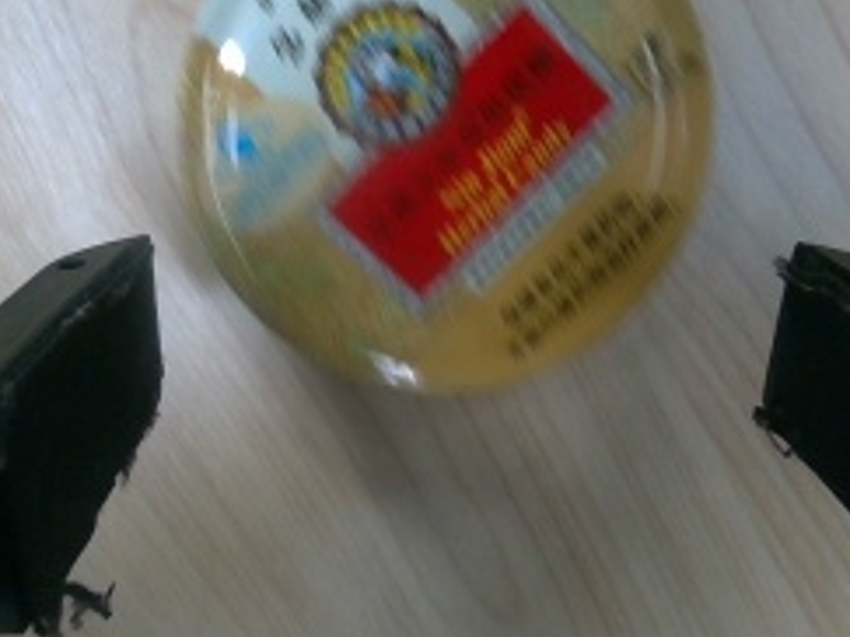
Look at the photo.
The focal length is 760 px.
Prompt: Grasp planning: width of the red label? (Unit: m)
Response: 0.014 m

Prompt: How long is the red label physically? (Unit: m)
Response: 0.036 m

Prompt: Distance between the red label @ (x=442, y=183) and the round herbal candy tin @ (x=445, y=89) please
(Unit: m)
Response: 0.012 m

